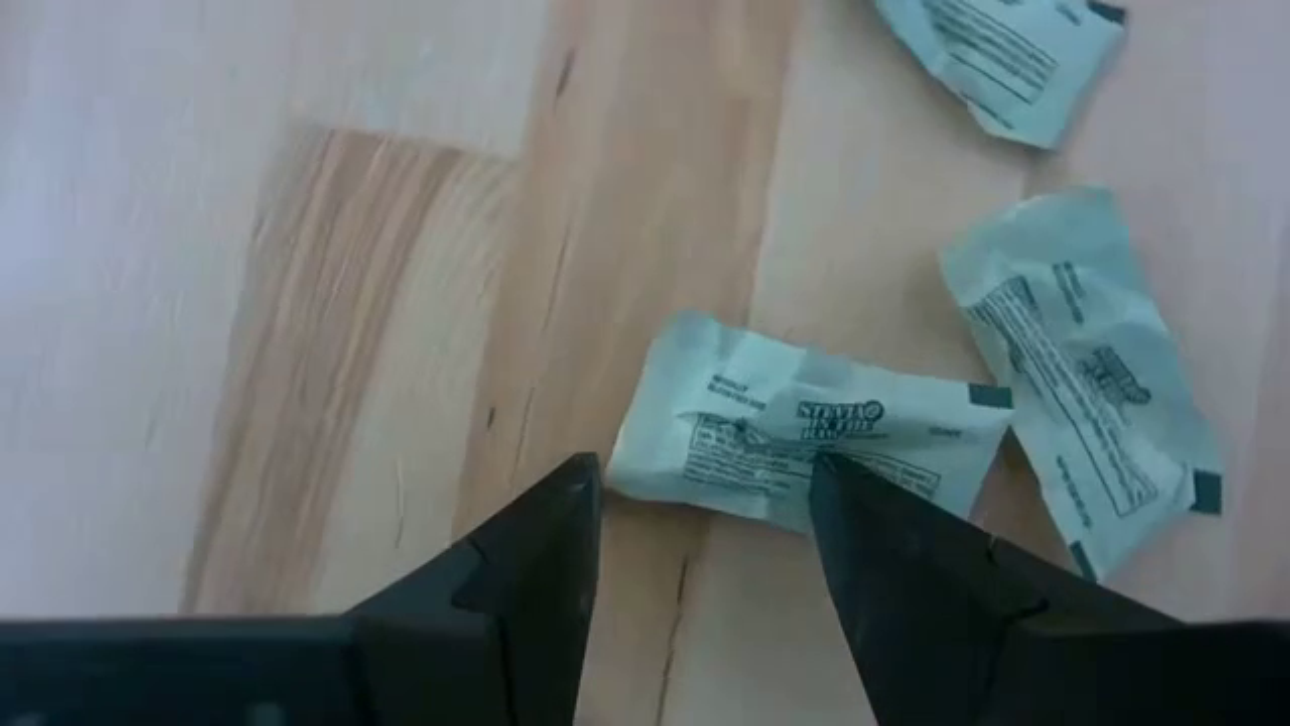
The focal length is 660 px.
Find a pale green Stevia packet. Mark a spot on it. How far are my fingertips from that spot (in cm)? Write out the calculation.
Where the fingertips would meet: at (711, 483), depth ≈ 11.0 cm
Pale green Stevia packet: at (1045, 281), depth ≈ 10.5 cm
Forward = object depth − fingertip depth = 10.5 − 11.0 = -0.5 cm
Right of the fingertips ≈ 5.4 cm
Down from the fingertips ≈ -3.3 cm
Distance = √(forward² + right² + down²) = √((-0.5)² + 5.4² + (-3.3)²) = 6.3 cm
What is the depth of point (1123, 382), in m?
0.105
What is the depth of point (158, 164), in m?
0.109
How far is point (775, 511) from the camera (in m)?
0.106
